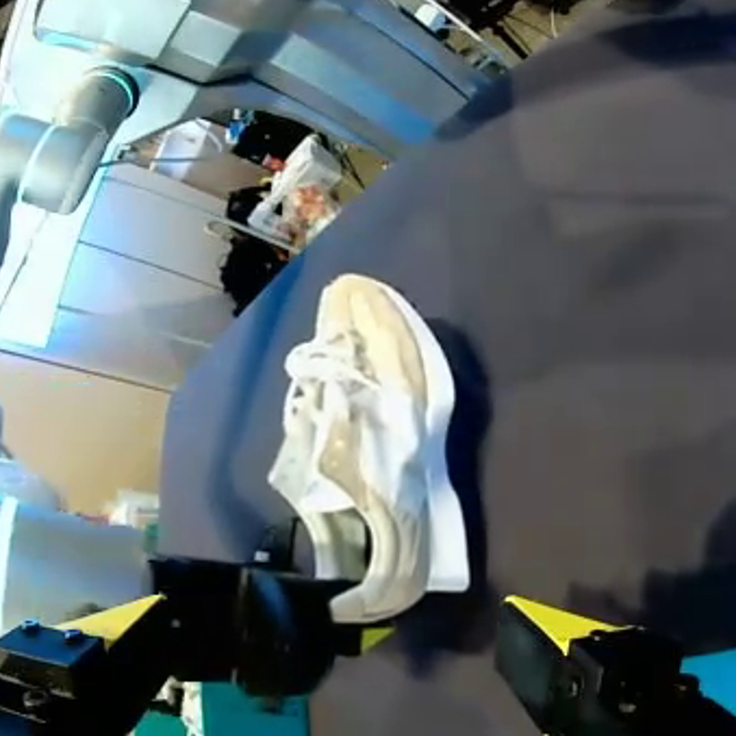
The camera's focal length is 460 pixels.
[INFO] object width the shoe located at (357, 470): 0.13 meters
